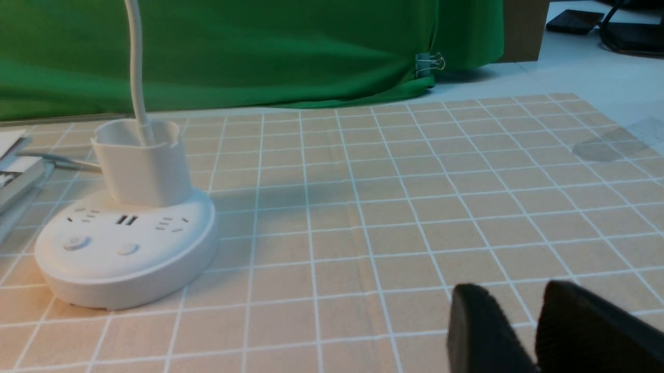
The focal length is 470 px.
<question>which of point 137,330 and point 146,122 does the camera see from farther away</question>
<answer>The more distant is point 146,122.</answer>
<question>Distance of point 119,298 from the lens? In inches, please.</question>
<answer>Approximately 13.0 inches.</answer>
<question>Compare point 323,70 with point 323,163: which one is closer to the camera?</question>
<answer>The closer one is point 323,163.</answer>
